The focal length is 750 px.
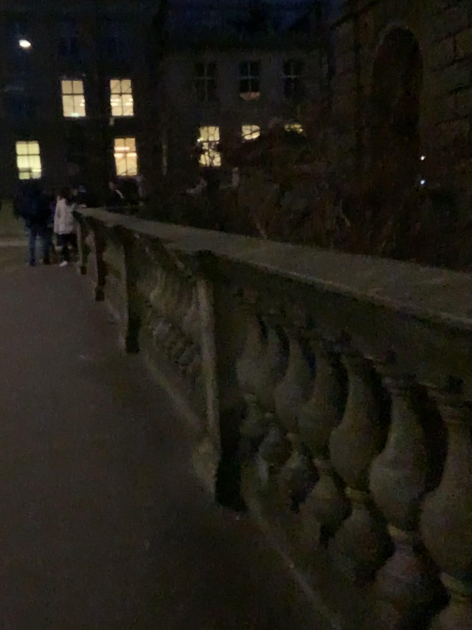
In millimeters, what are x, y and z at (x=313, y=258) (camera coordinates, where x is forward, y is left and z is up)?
(2087, -212, 157)

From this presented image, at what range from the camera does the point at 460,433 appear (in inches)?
65.9

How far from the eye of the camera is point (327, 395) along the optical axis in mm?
2355

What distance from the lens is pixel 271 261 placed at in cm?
222

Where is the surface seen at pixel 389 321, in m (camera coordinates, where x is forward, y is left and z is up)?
(1.72, -0.35, -0.01)

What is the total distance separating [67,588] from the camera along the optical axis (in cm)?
246

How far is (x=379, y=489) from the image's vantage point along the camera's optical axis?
2.00 m

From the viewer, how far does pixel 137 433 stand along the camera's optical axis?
399 centimetres

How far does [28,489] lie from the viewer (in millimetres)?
3297

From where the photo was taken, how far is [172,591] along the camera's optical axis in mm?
2416

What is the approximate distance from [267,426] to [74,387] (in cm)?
238

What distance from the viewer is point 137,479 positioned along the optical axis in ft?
11.0

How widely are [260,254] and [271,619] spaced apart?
109cm

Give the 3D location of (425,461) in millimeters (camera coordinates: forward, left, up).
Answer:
(1827, -449, -349)
